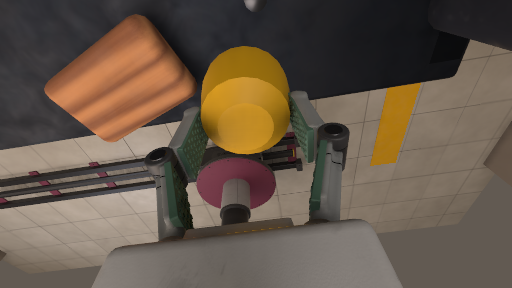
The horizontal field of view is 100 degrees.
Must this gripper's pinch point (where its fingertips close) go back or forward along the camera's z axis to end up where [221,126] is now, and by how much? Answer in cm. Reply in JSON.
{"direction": "back", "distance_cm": 2.0}

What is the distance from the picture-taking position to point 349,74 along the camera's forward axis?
1.392 ft

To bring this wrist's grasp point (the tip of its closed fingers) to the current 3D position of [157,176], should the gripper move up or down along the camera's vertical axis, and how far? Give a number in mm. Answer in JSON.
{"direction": "down", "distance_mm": 35}

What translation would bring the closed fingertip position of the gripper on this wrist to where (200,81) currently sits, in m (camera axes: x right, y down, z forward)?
(-0.101, -0.104, 0.265)

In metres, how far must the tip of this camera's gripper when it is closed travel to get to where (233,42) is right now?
0.28

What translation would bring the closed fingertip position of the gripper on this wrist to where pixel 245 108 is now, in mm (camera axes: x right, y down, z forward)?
(0, -4, -27)

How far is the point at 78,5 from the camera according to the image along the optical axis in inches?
13.39

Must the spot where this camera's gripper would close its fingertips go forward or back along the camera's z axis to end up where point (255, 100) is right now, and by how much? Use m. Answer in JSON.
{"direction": "back", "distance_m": 0.028}

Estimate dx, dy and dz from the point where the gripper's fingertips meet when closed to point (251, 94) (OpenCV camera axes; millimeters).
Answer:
(4, -12, -29)

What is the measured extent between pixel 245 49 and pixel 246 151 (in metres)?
0.07

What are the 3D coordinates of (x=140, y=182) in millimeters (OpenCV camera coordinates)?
(-852, 284, 1607)

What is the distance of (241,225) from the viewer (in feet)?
0.23

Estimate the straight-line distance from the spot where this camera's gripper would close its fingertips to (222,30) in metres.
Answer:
0.28

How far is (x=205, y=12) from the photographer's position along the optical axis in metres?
0.35

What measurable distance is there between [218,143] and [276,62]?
75 millimetres

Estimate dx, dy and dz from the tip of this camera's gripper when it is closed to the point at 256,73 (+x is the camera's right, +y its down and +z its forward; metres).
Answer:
(0.007, -0.026, -0.024)

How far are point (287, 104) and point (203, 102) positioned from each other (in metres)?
0.05

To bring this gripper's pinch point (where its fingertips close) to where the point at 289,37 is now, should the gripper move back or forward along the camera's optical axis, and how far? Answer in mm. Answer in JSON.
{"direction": "forward", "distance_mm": 222}

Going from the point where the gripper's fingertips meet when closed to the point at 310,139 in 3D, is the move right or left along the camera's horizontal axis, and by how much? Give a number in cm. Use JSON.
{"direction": "right", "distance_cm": 3.6}

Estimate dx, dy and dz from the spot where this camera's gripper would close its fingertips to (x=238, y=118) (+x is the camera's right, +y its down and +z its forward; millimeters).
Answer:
(-4, 1, -23)
